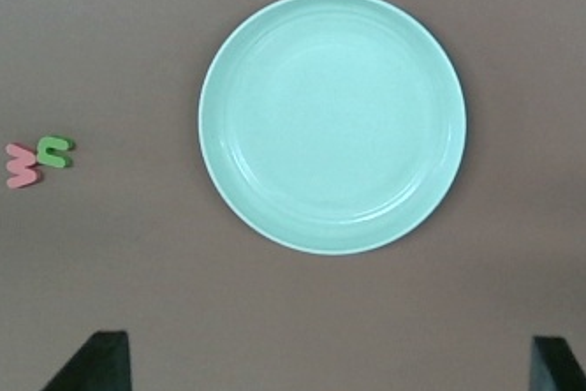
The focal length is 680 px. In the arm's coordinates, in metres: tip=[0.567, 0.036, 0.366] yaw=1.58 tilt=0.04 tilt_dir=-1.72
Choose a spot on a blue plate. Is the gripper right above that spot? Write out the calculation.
Blue plate: pixel (331, 99)
Going straight down, the gripper lands at: (382, 129)
Offset right in the image ≈ -0.038 m
Offset up in the image ≈ 0.023 m
Image right, in the arm's axes = (cos(yaw), sin(yaw)) = (cos(1.58), sin(1.58)) = (-0.009, 1.000)
Image up, in the arm's axes = (-sin(yaw), cos(yaw)) = (-1.000, -0.009)
Move = offset right * image right + offset up * image up = -0.038 * (-0.009, 1.000) + 0.023 * (-1.000, -0.009) = (-0.023, -0.038) m
New position = tip + move = (0.567, 0.036) + (-0.023, -0.038) = (0.544, -0.002) m
Length of the move = sqrt((-0.023)^2 + (-0.038)^2) = 0.044 m
Lined up (within 0.02 m)? 0.044 >= 0.02, so no
